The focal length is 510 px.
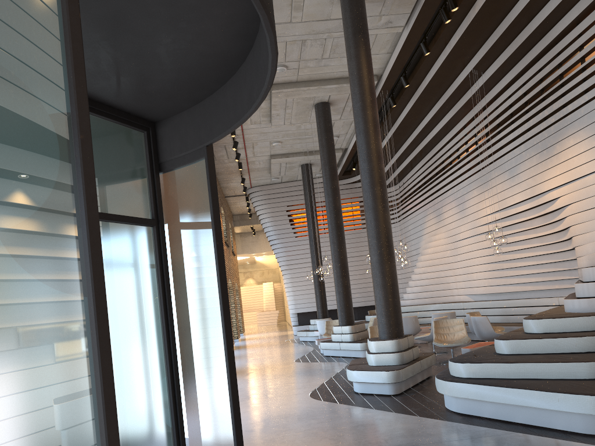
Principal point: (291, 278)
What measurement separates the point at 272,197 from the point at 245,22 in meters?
18.3

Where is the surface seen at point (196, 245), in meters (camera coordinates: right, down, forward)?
(-0.63, -0.22, 3.37)

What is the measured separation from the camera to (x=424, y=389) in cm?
713

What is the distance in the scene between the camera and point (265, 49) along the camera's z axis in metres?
2.30

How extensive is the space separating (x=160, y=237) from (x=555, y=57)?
829cm

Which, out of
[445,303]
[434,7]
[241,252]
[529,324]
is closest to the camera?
[529,324]

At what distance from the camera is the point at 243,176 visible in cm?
1885

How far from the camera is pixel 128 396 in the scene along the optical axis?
9.98 feet

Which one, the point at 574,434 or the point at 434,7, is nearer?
the point at 574,434

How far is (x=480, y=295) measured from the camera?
504 inches

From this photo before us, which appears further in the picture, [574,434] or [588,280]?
[588,280]

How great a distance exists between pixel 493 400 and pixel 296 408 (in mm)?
2602

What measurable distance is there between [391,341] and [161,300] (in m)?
4.59

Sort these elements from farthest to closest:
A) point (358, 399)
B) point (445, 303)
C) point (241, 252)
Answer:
point (241, 252), point (445, 303), point (358, 399)

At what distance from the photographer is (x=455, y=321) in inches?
377

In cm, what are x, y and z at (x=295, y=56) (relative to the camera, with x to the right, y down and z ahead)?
(8, -433, 996)

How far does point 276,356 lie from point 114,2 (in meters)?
11.9

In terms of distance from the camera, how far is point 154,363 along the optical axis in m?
3.27

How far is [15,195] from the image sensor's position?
0.89m

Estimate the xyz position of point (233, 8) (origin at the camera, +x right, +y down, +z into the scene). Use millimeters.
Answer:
(-256, -1186, 2249)

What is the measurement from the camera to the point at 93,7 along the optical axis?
7.01 feet

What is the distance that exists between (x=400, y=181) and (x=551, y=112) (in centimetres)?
1040

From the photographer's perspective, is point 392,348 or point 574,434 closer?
point 574,434
